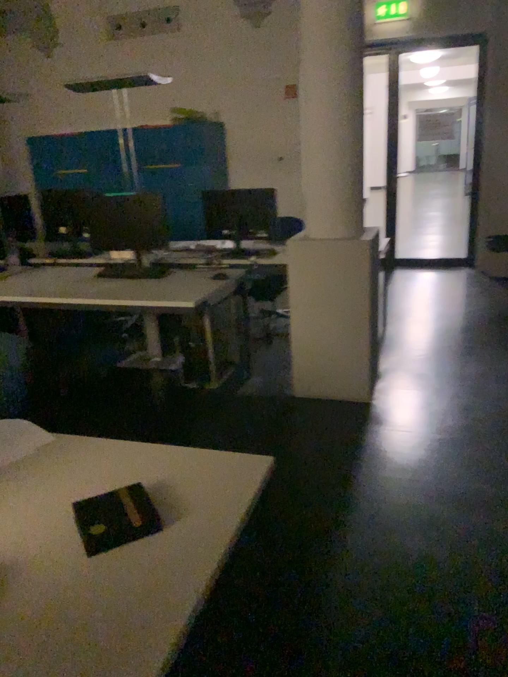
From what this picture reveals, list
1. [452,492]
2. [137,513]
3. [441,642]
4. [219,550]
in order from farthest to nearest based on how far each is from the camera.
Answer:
[452,492] → [441,642] → [137,513] → [219,550]

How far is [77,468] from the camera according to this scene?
1.40 meters

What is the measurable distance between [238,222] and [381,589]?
269 cm

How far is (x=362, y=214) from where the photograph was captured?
10.6ft

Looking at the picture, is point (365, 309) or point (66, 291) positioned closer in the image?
point (365, 309)

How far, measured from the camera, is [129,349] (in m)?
4.37

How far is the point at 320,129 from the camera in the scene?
2.97 meters

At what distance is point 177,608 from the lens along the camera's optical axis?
0.95 metres

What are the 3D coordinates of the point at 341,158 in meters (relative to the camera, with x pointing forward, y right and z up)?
(3.09, 0.48, 0.94)

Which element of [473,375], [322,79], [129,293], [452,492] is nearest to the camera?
[452,492]

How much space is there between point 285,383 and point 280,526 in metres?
1.87

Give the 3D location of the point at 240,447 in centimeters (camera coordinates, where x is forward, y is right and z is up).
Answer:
(290, -6, -59)

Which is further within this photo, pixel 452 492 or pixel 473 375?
pixel 473 375

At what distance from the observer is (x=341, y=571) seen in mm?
2012

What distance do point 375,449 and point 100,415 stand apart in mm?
1623

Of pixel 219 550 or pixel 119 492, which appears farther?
pixel 119 492

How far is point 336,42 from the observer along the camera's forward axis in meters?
2.91

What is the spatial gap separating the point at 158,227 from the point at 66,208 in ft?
4.61

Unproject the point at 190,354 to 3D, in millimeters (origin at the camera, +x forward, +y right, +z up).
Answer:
(3354, -370, -138)

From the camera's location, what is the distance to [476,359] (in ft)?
12.5

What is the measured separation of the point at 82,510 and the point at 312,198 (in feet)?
7.68

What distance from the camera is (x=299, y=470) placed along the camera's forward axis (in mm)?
2643

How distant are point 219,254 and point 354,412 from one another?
1518 mm
